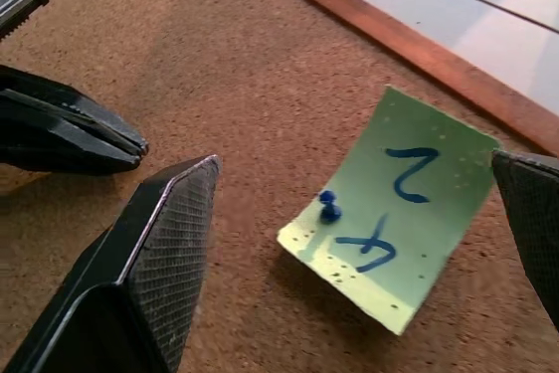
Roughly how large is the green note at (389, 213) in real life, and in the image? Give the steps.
Actual size ≈ 6.8 cm
Edges: (336, 287), (457, 120)
Size in the image = √((457 - 336)² + (287 - 120)²) = 206 px
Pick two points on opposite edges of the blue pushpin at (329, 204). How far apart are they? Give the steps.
Actual size ≈ 1.2 cm
Edges: (328, 190), (331, 221)
Size in the image = √((331 - 328)² + (221 - 190)²) = 31 px
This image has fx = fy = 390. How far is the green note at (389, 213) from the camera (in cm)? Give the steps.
Distance = focal length × actual size / size in the image = 390 × 6.8 / 206 = 12.9 cm
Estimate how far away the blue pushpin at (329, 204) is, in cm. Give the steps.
Distance = focal length × actual size / size in the image = 390 × 1.2 / 31 = 15.1 cm
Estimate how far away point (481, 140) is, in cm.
12.7
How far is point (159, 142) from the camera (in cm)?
17.2
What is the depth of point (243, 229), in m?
0.145
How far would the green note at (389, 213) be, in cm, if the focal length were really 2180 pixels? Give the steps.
Distance = focal length × actual size / size in the image = 2180 × 6.8 / 206 = 72.0 cm
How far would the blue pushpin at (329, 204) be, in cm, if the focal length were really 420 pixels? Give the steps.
Distance = focal length × actual size / size in the image = 420 × 1.2 / 31 = 16.3 cm
